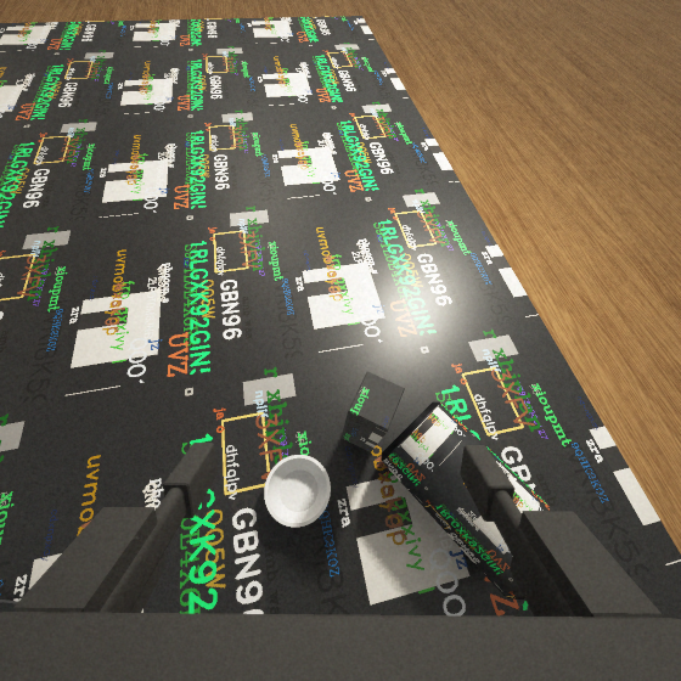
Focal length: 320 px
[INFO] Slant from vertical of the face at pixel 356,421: 1°
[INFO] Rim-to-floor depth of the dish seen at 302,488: 0.6 inches
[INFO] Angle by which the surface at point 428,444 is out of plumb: 75°
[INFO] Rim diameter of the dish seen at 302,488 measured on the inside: 1.8 inches
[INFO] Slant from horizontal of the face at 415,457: 38°
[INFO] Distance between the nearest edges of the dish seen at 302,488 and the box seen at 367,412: 1.2 inches
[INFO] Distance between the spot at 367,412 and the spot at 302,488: 4.1 inches
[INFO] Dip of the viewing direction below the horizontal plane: 62°
